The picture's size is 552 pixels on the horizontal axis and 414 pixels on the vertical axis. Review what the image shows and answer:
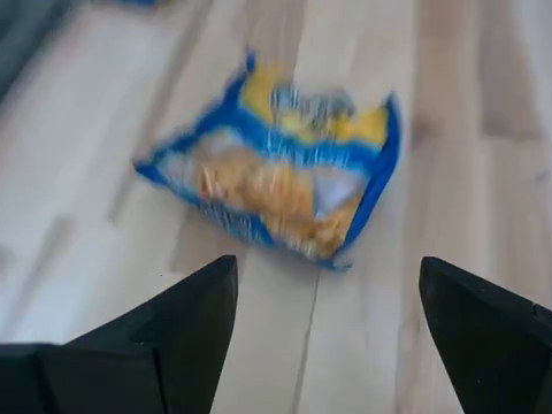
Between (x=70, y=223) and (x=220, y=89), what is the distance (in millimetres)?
159

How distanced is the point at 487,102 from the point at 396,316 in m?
0.173

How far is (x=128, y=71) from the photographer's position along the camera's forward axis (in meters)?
0.363

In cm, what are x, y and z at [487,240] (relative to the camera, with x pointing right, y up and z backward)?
(12.4, -2.0, -21.2)

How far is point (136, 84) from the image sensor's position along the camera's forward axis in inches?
13.78

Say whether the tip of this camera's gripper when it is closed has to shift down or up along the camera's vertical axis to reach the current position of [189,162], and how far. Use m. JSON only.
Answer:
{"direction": "up", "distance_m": 0.047}

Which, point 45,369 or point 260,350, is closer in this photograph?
point 45,369

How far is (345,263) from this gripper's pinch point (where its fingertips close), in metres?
0.117

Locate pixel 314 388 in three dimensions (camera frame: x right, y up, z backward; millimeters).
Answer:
(20, -93, -190)

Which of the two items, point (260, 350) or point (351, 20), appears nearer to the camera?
point (260, 350)

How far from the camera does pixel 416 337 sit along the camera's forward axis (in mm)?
193

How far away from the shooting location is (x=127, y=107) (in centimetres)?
33.5

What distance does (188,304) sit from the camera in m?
0.075

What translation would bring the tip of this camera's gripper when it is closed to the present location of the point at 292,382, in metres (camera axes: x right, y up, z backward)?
(-0.008, -0.072, -0.085)

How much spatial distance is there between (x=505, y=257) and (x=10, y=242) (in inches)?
13.03

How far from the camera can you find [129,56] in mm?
376

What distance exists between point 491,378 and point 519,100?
0.254 metres

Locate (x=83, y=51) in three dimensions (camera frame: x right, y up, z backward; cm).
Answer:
(-19.8, 16.1, -39.6)

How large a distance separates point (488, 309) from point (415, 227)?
0.522 ft

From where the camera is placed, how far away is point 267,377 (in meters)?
0.198

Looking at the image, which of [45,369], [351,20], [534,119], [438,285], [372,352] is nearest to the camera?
[45,369]

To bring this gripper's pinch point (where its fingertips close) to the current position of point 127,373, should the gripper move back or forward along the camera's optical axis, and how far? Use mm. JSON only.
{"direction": "back", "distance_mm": 58}

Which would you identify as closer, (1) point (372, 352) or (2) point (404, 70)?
(1) point (372, 352)

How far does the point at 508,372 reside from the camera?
6.6 cm

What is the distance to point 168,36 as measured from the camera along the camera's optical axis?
383 millimetres

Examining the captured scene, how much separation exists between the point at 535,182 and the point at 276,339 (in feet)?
0.608

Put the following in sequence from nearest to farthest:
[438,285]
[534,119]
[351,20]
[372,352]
[438,285], [372,352], [534,119], [351,20]
